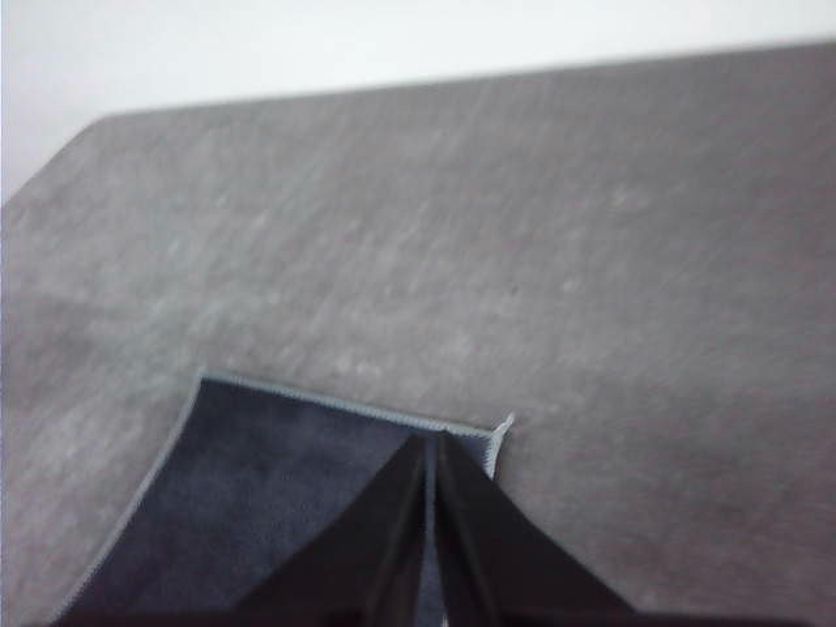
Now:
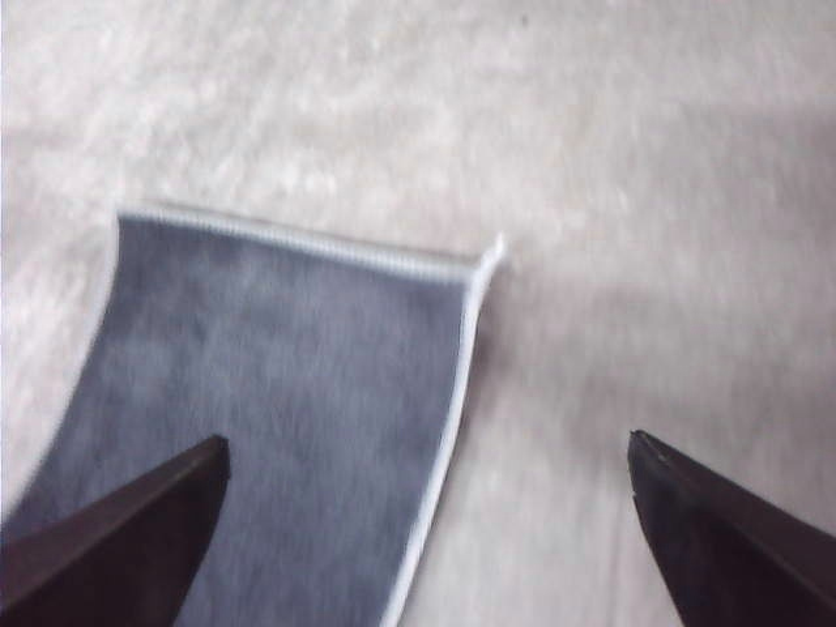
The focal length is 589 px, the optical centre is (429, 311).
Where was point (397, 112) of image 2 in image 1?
[428, 332]
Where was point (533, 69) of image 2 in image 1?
[519, 319]
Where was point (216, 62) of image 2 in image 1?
[281, 280]
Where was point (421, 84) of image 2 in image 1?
[445, 317]
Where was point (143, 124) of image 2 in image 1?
[210, 314]
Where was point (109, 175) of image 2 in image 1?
[173, 348]
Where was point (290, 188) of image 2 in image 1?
[343, 372]
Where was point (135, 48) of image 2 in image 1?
[203, 259]
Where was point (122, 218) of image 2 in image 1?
[205, 380]
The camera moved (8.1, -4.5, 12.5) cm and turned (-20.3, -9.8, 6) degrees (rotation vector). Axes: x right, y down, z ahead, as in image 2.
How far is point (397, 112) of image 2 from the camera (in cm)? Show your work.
In image 1: (428, 332)
Lens distortion: small
Without the rotation = (428, 332) rotated by (20.3, 9.8, -6) degrees = (524, 110)
Shift in x = 524 - 397 = 127 px
Pixels from centre = 524 - 429 = 95 px
Depth = (focal length × move right - pixels from centre × move ahead) / shift = (589 × 8.1 - 95 × 12.5) / 127 = (4770.9 - 1187.5) / 127 = 3583.4 / 127 = 28.2 cm
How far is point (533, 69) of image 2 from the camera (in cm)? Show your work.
In image 1: (519, 319)
Lens distortion: small
Without the rotation = (519, 319) rotated by (20.3, 9.8, -6) degrees = (625, 81)
Shift in x = 625 - 533 = 92 px
Pixels from centre = 625 - 429 = 196 px
Depth = (focal length × move right - pixels from centre × move ahead) / shift = (589 × 8.1 - 196 × 12.5) / 92 = (4770.9 - 2450) / 92 = 2320.9 / 92 = 25.2 cm
